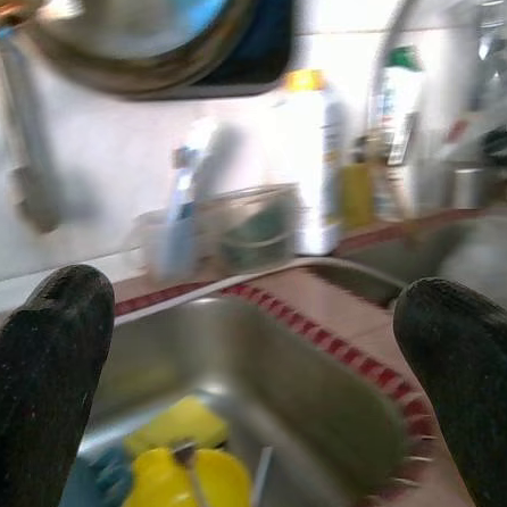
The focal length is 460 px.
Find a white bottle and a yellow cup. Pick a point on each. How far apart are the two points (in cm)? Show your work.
White bottle: at (310, 117), depth ≈ 54.3 cm
Yellow cup: at (159, 505), depth ≈ 38.1 cm
Gap across the image ≈ 40.6 cm
Depth gap = 54.3 - 38.1 = 16.2 cm
Distance = sqrt(gap across the image^2 + depth gap^2) = sqrt(40.6^2 + 16.2^2) = 43.7 cm
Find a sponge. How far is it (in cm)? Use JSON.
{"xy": [188, 420], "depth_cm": 51.4}
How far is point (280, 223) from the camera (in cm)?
53.5
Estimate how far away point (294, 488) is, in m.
0.44
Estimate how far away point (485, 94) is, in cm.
76.2
